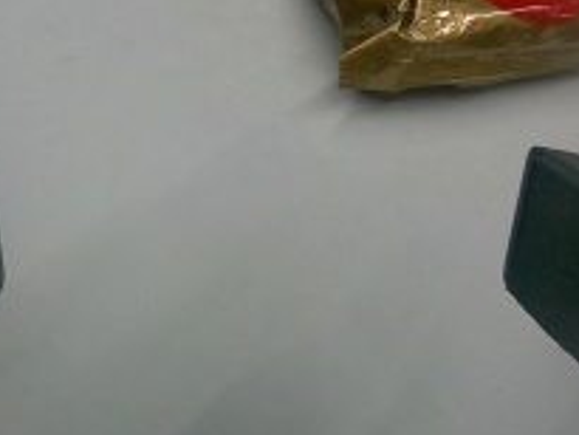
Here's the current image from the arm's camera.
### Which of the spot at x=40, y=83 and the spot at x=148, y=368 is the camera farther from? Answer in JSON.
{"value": "spot at x=40, y=83"}

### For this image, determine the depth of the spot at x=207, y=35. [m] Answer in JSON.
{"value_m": 0.222}

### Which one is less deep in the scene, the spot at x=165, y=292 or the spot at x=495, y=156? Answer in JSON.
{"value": "spot at x=165, y=292"}

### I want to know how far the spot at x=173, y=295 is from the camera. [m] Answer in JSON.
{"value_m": 0.153}

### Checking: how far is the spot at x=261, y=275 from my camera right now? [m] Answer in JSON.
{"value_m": 0.159}

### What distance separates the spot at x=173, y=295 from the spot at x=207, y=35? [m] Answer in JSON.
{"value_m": 0.111}

